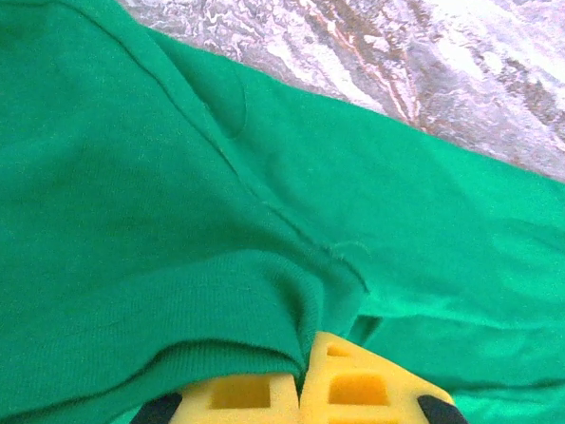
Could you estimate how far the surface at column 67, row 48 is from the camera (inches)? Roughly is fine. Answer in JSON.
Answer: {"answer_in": 5}
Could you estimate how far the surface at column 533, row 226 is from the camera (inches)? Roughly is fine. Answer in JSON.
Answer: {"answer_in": 9}
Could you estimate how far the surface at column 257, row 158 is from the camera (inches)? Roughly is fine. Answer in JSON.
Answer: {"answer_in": 6}
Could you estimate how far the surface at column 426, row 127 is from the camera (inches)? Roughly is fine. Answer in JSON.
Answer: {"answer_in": 8}
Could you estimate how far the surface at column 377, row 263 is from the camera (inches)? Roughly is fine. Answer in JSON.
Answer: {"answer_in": 7}
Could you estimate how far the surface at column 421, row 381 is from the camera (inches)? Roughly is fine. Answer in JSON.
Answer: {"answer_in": 3}
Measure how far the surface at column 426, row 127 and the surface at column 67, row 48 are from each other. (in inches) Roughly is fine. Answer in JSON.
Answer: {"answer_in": 7}
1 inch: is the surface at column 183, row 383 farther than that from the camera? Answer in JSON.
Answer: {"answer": true}
